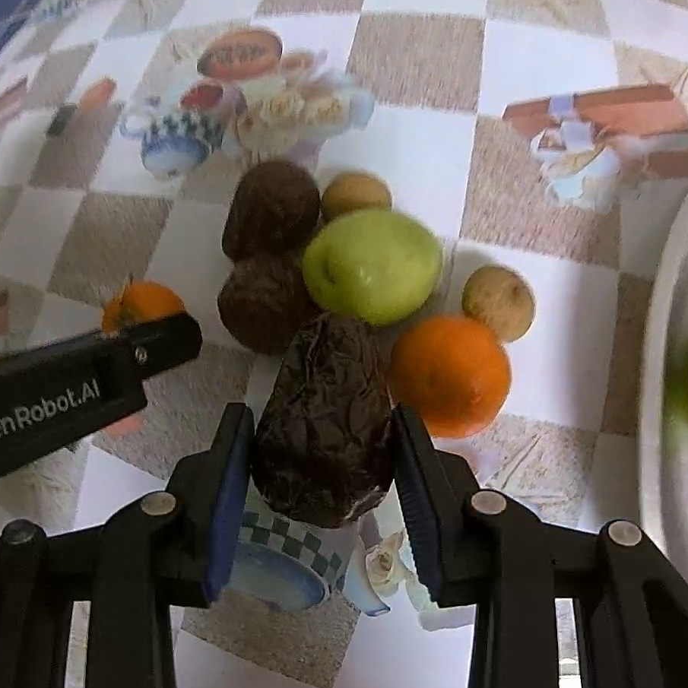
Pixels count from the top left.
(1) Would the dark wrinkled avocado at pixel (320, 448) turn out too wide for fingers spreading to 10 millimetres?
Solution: Yes
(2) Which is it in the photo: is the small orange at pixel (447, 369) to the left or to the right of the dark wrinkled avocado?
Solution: right
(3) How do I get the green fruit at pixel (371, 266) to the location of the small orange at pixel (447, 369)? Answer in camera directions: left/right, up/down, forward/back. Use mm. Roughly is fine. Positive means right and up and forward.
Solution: +22, -30, -5
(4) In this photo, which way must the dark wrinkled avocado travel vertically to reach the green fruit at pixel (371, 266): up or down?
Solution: up
